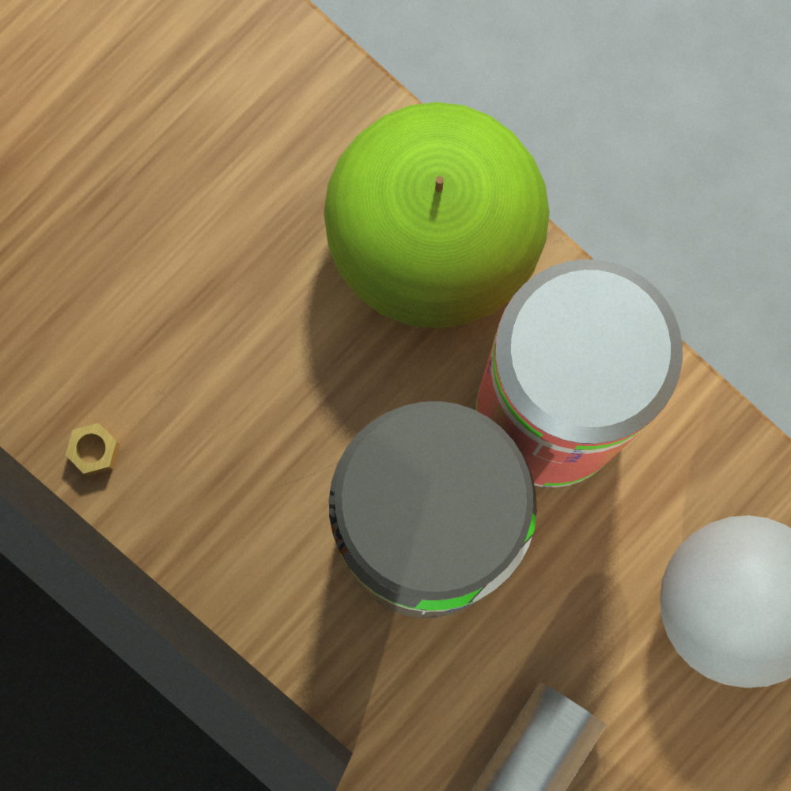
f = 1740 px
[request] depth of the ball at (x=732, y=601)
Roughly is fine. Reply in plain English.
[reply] The range from the camera to the ball at (x=732, y=601) is 0.56 m.
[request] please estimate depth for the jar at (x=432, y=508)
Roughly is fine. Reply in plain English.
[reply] Relative to the camera, the jar at (x=432, y=508) sits at a depth of 0.49 m.
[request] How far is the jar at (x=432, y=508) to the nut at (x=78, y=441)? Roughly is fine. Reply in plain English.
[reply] Between the jar at (x=432, y=508) and the nut at (x=78, y=441), the distance is 0.17 m.
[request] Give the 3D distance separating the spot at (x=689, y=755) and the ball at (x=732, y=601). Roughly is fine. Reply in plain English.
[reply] The real-world distance between the spot at (x=689, y=755) and the ball at (x=732, y=601) is approximately 0.08 m.
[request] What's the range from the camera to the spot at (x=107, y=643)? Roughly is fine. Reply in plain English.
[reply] The distance from the camera to the spot at (x=107, y=643) comes out to 0.44 m.
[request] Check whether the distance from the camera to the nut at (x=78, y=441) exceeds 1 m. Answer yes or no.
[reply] no
